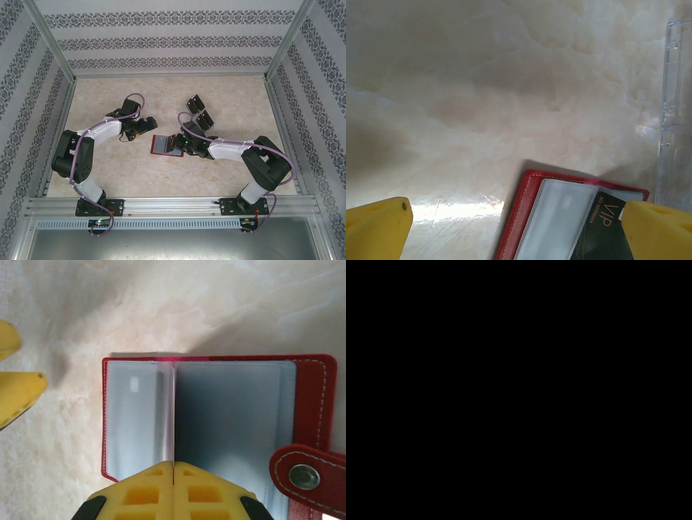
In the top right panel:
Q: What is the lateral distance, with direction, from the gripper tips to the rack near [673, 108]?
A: About 163 mm to the right, I think.
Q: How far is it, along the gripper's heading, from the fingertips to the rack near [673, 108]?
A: Approx. 140 mm.
